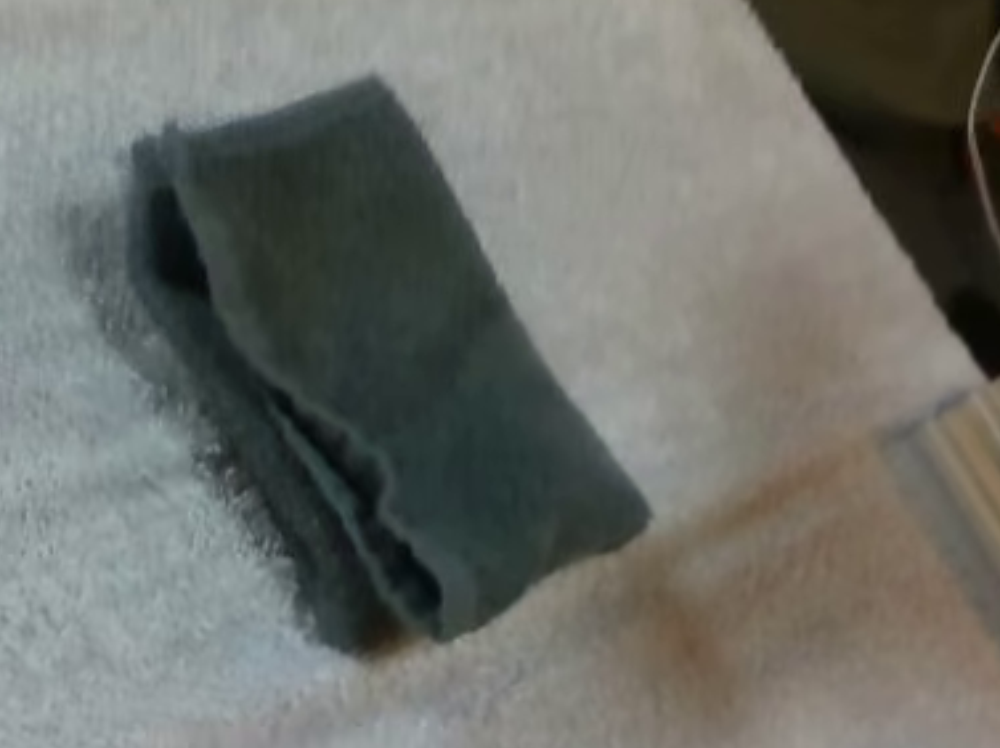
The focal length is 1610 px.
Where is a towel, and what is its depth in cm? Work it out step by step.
Pixel: (309, 263)
Endpoints: (231, 126), (505, 608)
Size in pixels = √((505 − 231)² + (608 − 126)²) = 554 px
Actual size ≈ 14.6 cm
Depth = focal length × actual size / size in pixels = 1610 × 14.6 / 554 = 42.4 cm
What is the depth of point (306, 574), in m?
0.412
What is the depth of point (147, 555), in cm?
38.8
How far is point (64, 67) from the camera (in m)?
0.424
